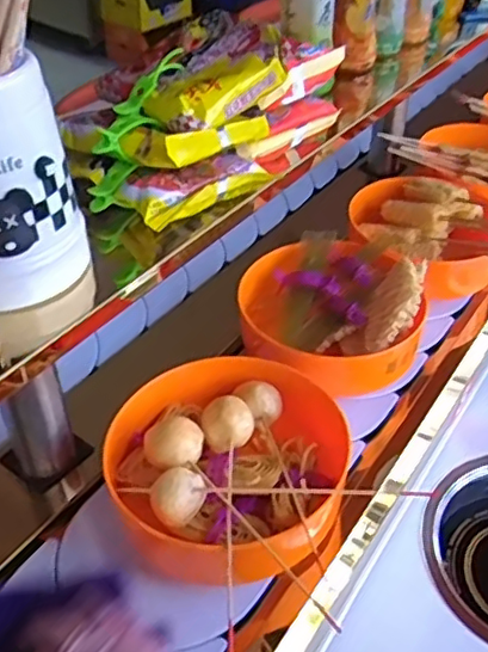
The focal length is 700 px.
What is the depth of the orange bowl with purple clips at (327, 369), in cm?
74.6
